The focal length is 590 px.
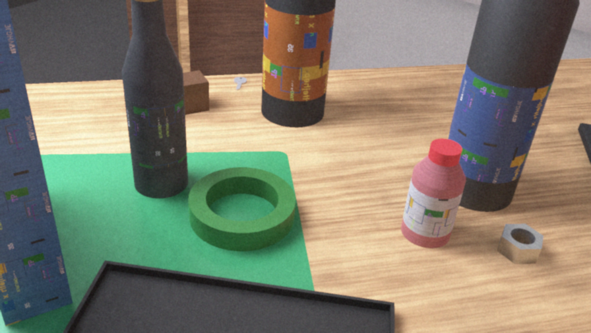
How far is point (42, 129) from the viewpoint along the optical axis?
746mm

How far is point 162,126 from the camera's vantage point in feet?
1.956

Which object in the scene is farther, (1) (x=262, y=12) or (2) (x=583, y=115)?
(1) (x=262, y=12)

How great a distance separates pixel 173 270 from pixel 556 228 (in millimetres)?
412

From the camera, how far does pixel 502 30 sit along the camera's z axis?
55.6cm

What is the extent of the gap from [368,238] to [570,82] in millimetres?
552

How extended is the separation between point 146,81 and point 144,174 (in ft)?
0.363

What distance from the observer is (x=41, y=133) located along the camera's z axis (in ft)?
2.421

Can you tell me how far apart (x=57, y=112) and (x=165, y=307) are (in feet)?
1.263

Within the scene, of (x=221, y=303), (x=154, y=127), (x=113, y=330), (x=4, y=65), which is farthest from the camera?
(x=154, y=127)

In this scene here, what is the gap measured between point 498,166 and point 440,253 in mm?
115

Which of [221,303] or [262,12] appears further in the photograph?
[262,12]

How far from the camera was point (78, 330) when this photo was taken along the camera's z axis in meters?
0.490

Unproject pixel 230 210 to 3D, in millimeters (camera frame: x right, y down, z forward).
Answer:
(-70, 47, 636)

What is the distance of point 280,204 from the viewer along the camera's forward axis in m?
0.612

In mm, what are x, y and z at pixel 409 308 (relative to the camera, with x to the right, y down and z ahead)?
(104, 129, 537)

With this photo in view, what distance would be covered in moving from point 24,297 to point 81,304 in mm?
45

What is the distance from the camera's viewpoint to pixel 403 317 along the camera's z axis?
52.9 centimetres

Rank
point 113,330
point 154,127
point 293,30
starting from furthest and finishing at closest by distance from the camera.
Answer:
point 293,30
point 154,127
point 113,330

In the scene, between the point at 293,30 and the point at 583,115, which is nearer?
the point at 293,30

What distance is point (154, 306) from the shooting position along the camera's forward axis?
517 mm

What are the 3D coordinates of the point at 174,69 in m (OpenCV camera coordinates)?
(-0.119, -0.095, 0.578)

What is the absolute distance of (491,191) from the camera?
2.123ft
